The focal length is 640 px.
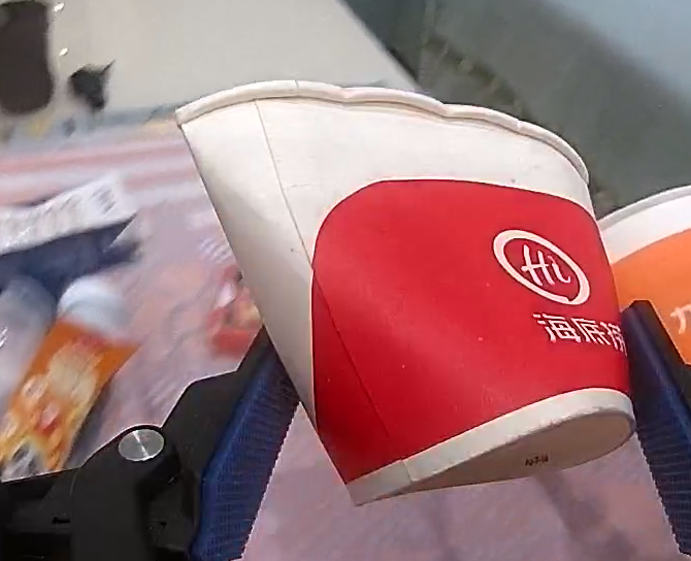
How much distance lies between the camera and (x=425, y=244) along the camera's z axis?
0.10 m

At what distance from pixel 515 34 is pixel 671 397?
966 mm

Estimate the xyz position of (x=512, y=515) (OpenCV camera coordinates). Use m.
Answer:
(0.077, 0.120, 0.296)

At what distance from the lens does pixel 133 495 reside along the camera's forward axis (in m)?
0.07

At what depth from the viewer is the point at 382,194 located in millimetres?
105

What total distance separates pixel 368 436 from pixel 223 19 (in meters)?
0.72

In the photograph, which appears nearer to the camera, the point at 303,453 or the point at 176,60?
the point at 303,453

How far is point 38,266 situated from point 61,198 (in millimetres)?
55

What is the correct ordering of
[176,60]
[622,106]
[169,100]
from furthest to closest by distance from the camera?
[622,106]
[176,60]
[169,100]

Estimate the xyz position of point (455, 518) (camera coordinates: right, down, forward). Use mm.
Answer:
(49, 119, 296)

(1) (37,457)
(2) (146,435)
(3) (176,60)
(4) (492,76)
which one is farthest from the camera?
(4) (492,76)

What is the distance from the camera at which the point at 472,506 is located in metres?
0.30

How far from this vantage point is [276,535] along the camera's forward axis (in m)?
0.29

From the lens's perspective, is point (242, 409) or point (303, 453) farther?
point (303, 453)

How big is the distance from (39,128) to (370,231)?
51.4 centimetres

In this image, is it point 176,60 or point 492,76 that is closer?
point 176,60

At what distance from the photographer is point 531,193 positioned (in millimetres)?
112

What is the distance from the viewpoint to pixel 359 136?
11.0cm

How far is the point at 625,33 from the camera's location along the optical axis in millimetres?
745

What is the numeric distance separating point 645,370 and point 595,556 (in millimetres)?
230

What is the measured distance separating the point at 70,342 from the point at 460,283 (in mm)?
251

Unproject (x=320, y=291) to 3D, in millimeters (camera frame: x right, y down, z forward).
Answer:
(-4, 2, 99)

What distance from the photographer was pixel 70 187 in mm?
454
